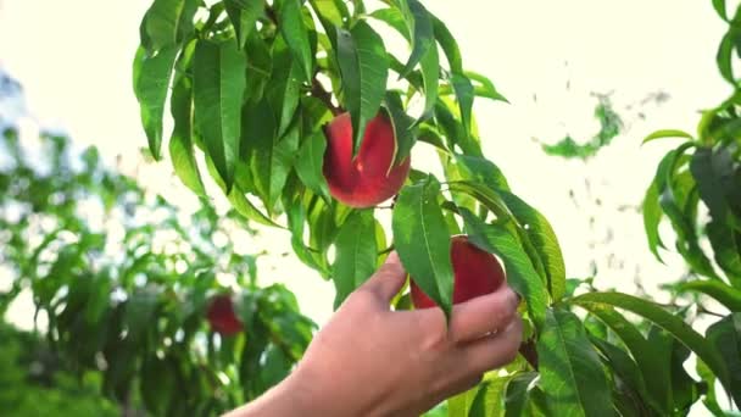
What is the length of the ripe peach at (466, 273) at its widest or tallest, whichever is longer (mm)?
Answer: 66mm.
